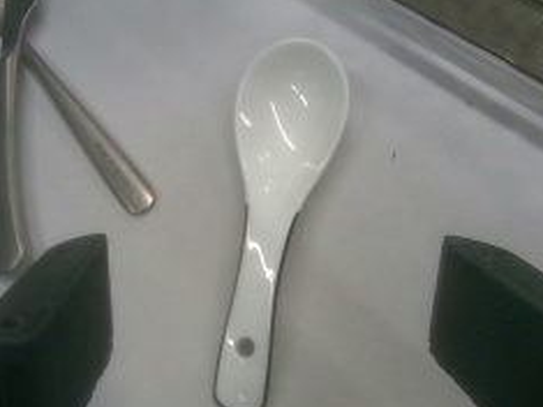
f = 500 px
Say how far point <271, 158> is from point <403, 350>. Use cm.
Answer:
8.0 cm
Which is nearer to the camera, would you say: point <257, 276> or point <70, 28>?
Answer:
point <257, 276>
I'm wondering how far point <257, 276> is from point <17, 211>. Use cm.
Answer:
10.5 cm
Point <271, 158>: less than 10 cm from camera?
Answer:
no
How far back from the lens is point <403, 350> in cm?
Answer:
16.3 cm
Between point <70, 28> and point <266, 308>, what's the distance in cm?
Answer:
17.4 cm
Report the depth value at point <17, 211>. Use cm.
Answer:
19.5 cm
